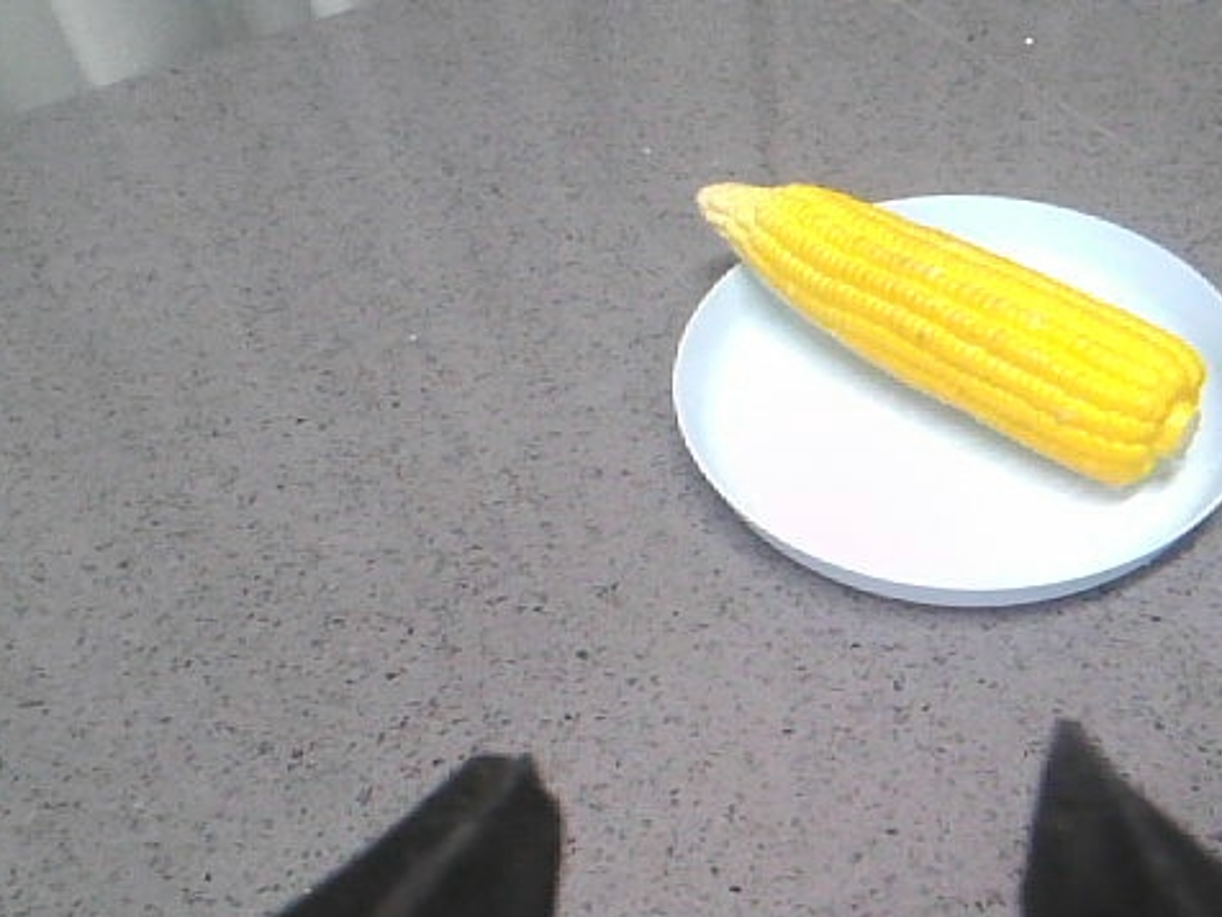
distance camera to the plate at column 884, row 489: 385 millimetres.
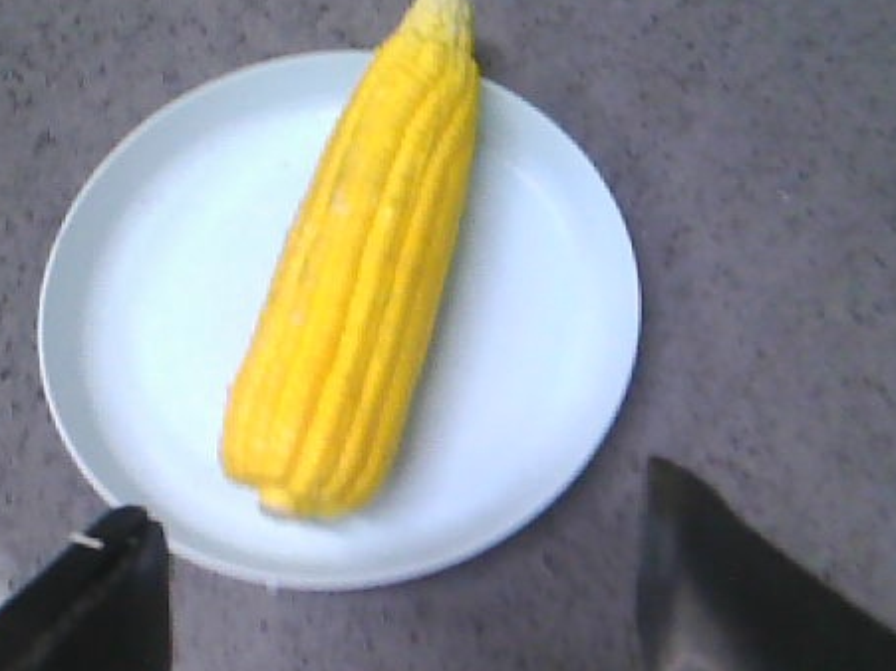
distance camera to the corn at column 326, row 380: 265 millimetres.
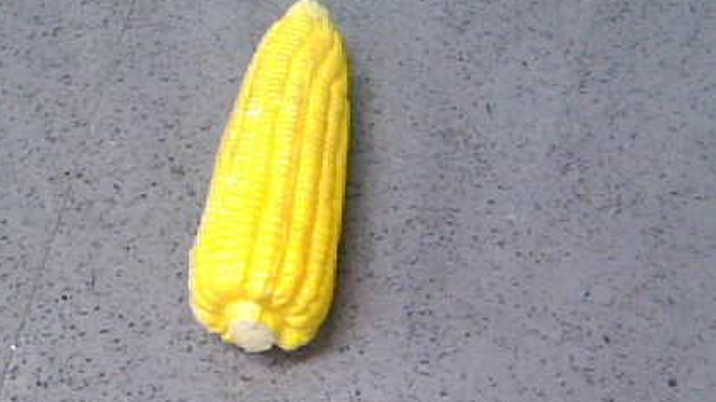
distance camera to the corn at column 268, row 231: 282 millimetres.
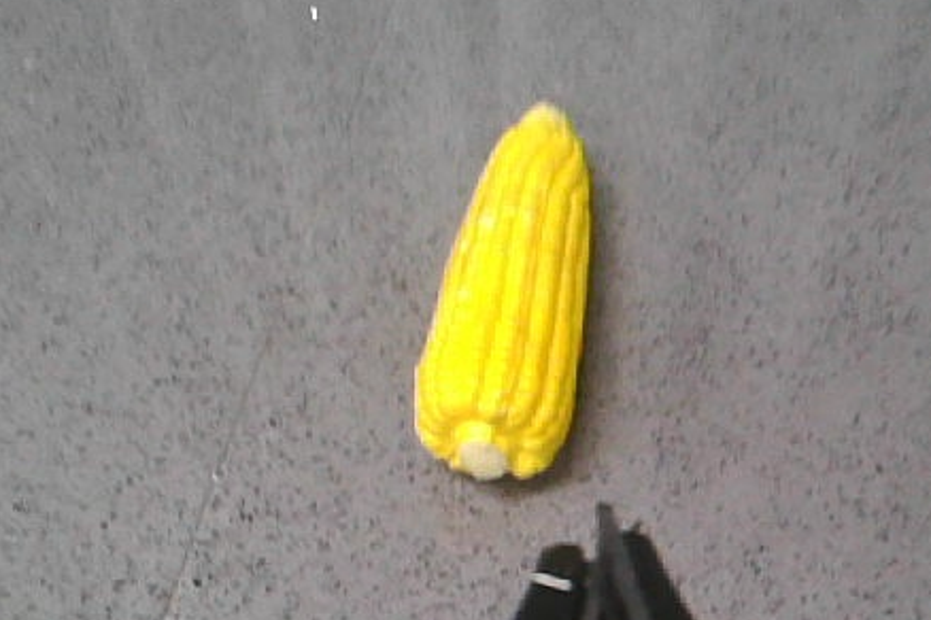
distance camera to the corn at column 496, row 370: 315 millimetres.
